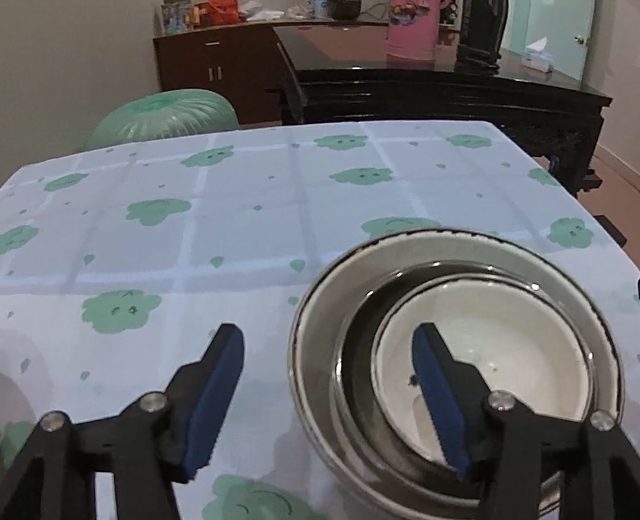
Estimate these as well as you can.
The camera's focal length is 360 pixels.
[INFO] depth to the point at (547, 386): 14.2 cm
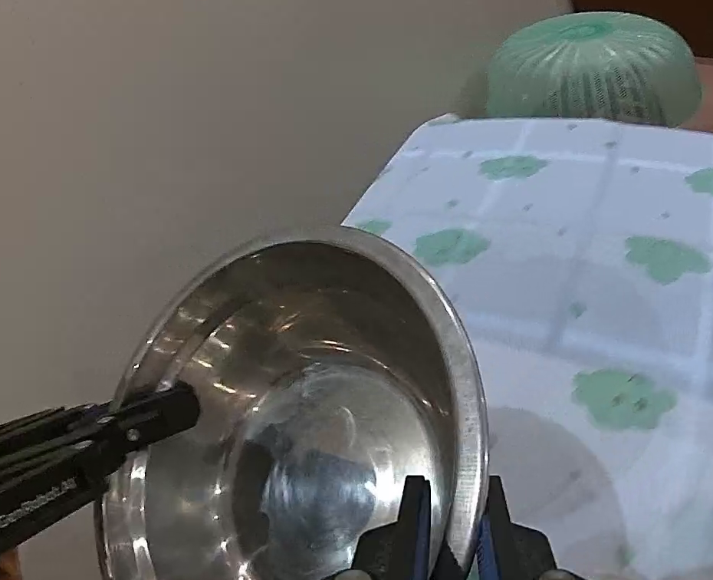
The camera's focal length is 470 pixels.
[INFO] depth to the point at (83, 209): 52.9 cm
